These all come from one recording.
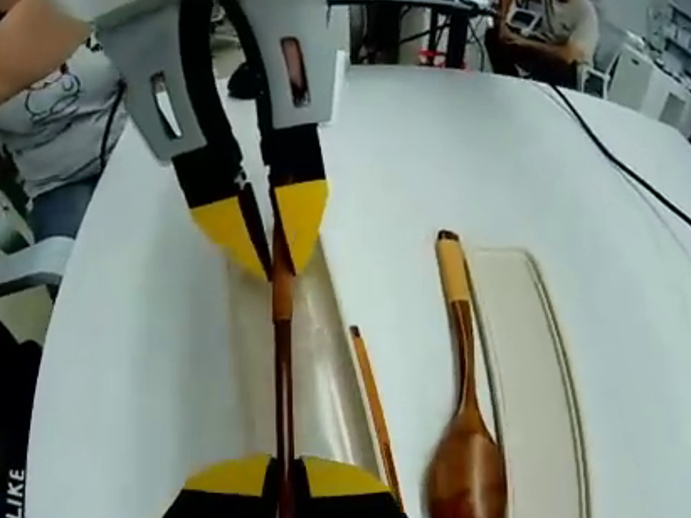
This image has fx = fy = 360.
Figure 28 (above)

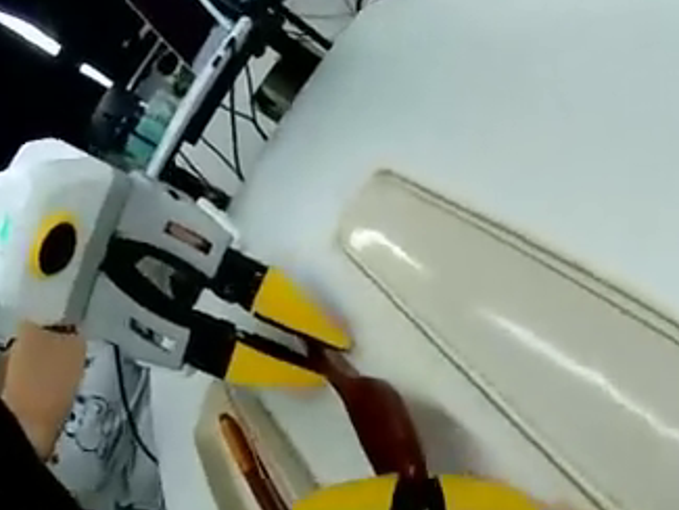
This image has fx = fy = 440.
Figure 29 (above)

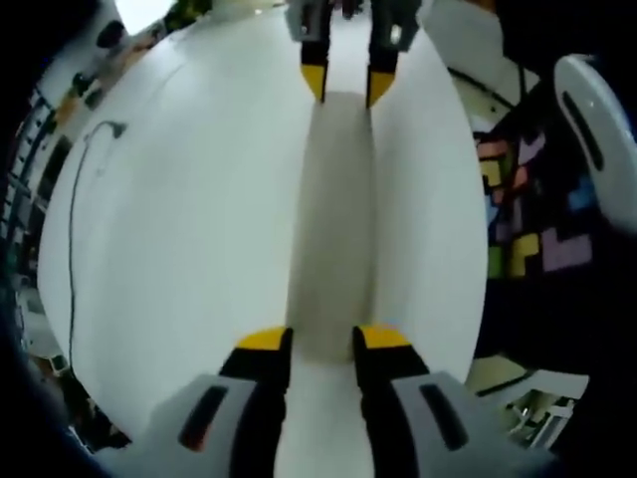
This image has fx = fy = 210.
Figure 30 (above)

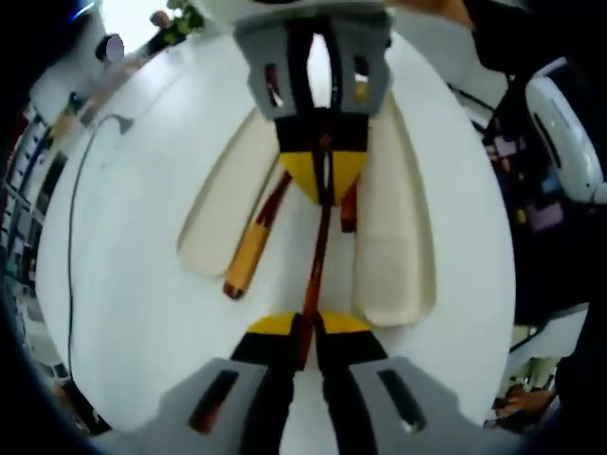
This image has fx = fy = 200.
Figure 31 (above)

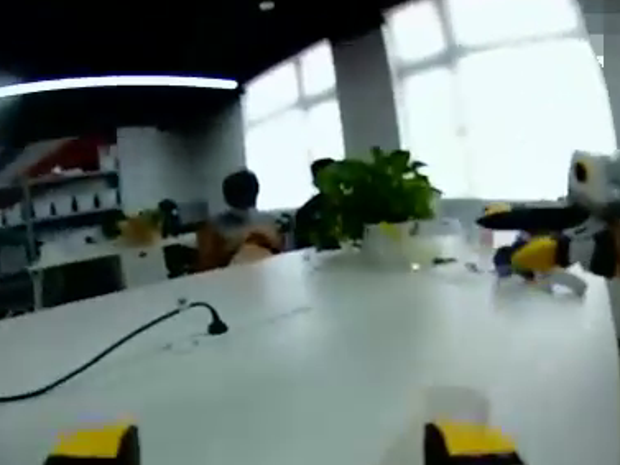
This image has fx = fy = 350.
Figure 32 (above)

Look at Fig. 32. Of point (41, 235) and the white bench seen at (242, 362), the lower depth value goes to the white bench seen at (242, 362).
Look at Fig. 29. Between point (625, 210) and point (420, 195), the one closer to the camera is point (625, 210).
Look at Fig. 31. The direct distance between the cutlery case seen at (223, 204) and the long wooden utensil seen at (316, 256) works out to 85 mm.
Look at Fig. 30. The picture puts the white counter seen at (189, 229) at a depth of 164 mm.
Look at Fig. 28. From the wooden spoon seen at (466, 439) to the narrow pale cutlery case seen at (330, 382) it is 71 mm.
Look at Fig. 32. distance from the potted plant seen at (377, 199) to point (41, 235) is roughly 4273 mm
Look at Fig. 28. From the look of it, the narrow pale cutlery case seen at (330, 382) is 162 mm from the camera.
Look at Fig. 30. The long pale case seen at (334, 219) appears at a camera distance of 134 mm.
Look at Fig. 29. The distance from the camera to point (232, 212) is 521 mm.
